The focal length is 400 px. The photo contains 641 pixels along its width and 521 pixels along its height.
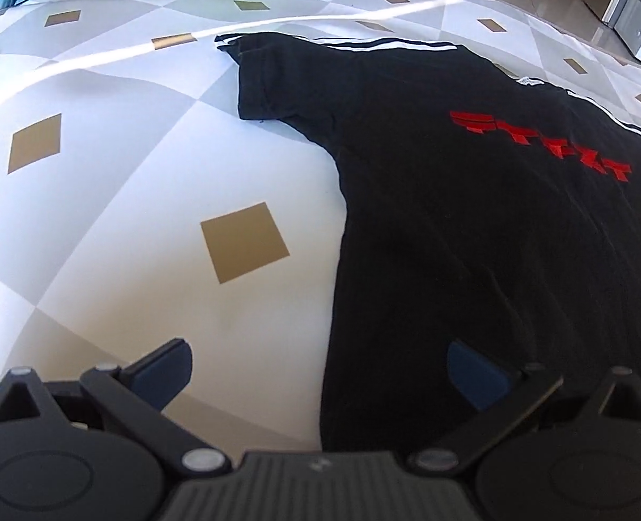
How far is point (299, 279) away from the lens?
22.7 centimetres

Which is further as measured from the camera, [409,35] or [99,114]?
[409,35]

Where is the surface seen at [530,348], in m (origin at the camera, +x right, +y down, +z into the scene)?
(0.128, 0.054, 0.213)

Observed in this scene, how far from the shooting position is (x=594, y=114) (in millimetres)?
383

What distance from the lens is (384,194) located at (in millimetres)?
261

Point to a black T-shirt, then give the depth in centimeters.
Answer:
[496,230], 25.5 centimeters

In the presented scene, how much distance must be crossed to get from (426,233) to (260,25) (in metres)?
0.322

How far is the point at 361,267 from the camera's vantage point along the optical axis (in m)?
0.231

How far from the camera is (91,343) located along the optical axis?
18.5 cm

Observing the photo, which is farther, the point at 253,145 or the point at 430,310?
the point at 253,145

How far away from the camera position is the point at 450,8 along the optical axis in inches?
22.68

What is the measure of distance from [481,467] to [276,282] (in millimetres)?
176

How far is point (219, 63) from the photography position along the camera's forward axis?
12.53 inches

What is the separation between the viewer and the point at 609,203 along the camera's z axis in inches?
11.61

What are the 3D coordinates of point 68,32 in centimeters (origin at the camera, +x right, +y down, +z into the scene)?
(-28.4, -25.5, 32.0)

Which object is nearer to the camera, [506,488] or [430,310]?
[506,488]

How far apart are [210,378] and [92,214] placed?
0.126 metres

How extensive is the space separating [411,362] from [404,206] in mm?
105
